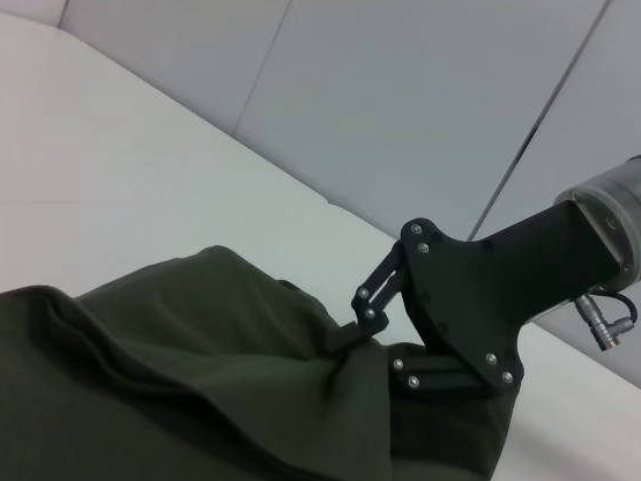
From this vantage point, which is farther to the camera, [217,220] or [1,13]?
[1,13]

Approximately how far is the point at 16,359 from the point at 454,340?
0.203 meters

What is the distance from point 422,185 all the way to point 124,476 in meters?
0.655

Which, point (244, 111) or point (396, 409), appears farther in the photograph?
point (244, 111)

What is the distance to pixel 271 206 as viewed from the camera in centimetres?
78.5

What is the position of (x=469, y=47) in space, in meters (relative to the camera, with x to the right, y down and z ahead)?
(0.174, -0.226, 0.843)

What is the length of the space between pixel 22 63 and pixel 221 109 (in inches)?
10.82

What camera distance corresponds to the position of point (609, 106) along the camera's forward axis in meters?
0.781

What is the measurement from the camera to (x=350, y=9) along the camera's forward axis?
90.7 cm

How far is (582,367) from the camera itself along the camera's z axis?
77.1 cm

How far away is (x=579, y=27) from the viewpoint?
2.588 feet

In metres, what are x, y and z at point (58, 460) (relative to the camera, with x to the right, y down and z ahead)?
(-0.104, 0.087, 0.276)

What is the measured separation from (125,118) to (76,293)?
46.7cm

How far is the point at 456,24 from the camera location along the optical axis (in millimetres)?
848

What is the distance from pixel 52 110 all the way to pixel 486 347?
561 millimetres

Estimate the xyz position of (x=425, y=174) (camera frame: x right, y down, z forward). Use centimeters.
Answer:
(13.0, -8.2, 88.0)

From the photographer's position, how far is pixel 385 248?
84.7cm

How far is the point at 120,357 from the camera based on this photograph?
332mm

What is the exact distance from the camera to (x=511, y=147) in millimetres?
830

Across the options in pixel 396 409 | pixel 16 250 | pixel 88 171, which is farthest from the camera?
pixel 88 171

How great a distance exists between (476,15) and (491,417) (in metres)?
0.595

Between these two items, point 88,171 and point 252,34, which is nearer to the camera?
point 88,171

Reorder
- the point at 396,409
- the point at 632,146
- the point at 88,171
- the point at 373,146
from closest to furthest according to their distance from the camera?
1. the point at 396,409
2. the point at 88,171
3. the point at 632,146
4. the point at 373,146
